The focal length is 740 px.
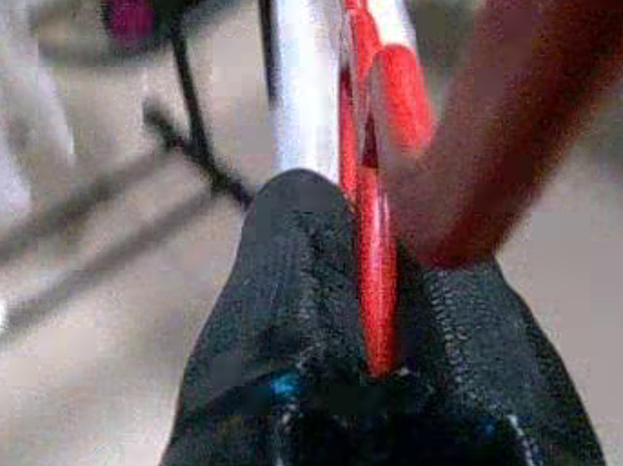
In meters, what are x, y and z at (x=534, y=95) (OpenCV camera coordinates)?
(0.025, -0.016, 0.082)

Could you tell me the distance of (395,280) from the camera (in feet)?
0.289

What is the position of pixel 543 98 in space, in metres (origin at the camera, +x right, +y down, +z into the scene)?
(0.026, -0.015, 0.083)

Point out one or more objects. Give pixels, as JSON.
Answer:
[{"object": "red hanger", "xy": [360, 66]}]

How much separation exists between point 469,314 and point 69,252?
1102 mm

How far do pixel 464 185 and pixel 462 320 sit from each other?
0.016 meters

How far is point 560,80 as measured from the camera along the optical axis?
76mm

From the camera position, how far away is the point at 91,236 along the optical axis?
1128mm

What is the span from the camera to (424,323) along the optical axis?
3.07 inches

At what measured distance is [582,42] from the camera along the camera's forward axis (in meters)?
0.069

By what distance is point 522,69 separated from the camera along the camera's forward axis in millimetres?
77

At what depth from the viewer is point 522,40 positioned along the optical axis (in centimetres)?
7.4

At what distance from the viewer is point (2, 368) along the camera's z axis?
987 mm
